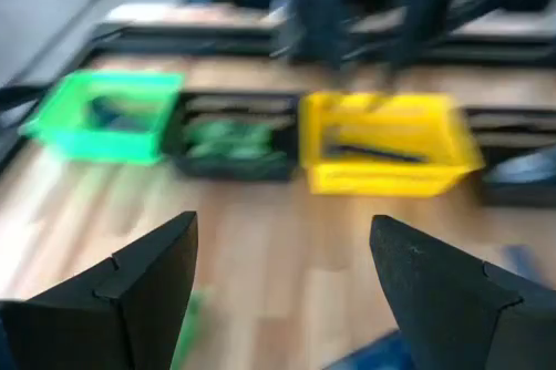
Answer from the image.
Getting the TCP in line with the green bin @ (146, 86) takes 0.15 m to the left and 0.00 m up.
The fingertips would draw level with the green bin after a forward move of 0.37 m.
